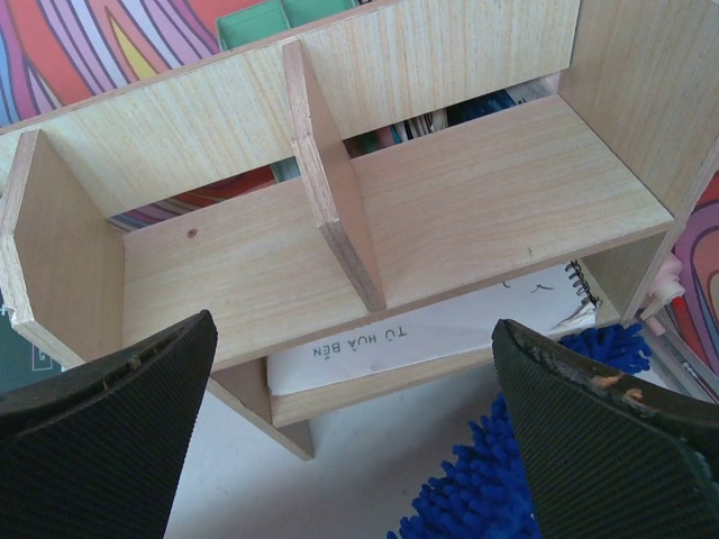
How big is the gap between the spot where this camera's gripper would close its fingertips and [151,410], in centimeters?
6.7

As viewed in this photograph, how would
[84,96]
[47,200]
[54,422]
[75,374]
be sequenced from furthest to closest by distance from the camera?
[84,96] → [47,200] → [75,374] → [54,422]

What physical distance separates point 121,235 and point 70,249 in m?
0.09

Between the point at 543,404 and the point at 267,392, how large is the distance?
1.029ft

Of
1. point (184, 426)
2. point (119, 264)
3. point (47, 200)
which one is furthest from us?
point (119, 264)

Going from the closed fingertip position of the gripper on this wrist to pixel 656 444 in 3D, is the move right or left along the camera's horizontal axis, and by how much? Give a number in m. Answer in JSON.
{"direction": "right", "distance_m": 0.048}

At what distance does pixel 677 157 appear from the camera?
0.25 m

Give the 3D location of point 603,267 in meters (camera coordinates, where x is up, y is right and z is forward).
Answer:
(0.006, 0.206, 0.370)

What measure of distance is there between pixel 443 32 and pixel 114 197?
259mm

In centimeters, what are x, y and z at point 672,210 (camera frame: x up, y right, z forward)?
(3.9, 19.2, 26.9)

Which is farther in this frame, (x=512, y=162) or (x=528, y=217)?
(x=512, y=162)

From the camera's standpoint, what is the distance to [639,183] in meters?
0.29

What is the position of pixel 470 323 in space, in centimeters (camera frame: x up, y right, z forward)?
(-4.2, 9.5, 37.8)

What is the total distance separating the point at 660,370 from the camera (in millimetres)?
474

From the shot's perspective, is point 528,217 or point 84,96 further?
point 84,96

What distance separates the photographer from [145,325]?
309 mm

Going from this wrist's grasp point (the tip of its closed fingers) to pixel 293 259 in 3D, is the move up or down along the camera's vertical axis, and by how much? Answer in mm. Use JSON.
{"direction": "up", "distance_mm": 28}

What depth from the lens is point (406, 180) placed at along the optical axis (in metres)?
0.34

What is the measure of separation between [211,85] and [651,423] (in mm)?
289

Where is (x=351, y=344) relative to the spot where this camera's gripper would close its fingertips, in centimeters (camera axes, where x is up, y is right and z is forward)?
(-4.4, -0.5, 24.3)

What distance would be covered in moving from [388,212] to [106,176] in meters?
0.20

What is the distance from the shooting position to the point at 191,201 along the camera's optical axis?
414 mm

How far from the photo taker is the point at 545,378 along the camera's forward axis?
109 mm

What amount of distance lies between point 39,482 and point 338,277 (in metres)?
0.23

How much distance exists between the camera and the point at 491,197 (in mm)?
309

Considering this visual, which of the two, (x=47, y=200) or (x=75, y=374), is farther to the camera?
(x=47, y=200)

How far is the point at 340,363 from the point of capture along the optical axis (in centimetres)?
38.8
